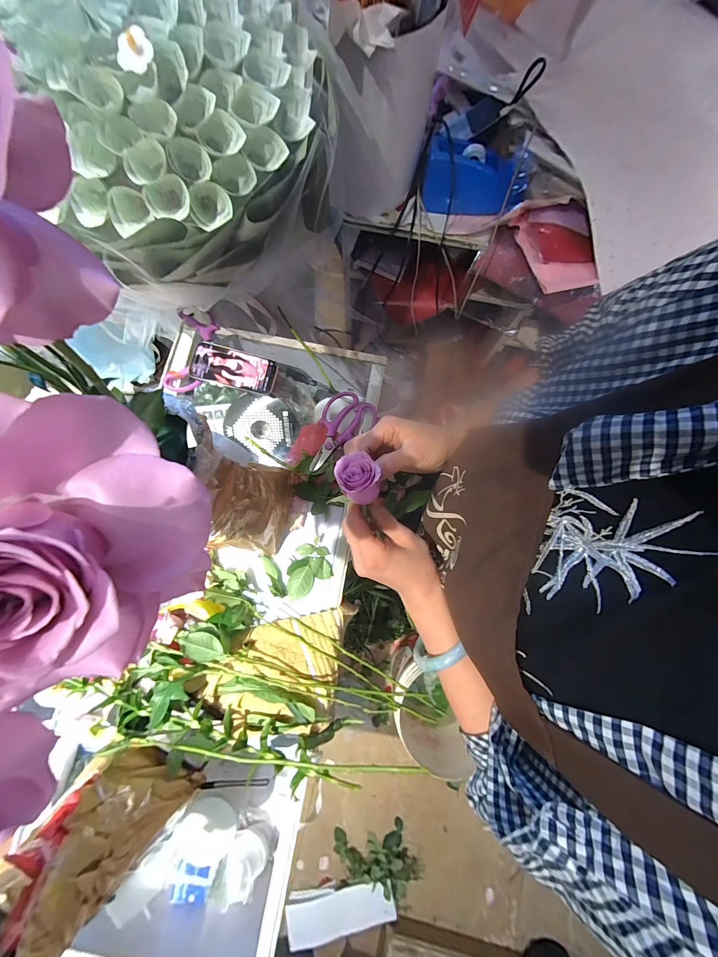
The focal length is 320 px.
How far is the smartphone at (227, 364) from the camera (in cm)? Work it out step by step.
Opposite edges: (192, 357), (274, 380)
Real size across the line of sight ≈ 15.7 cm
Size in the image = √((274 − 192)² + (380 − 357)²) = 85 px
Depth = focal length × real size / size in the image = 320 × 15.7 / 85 = 59.1 cm
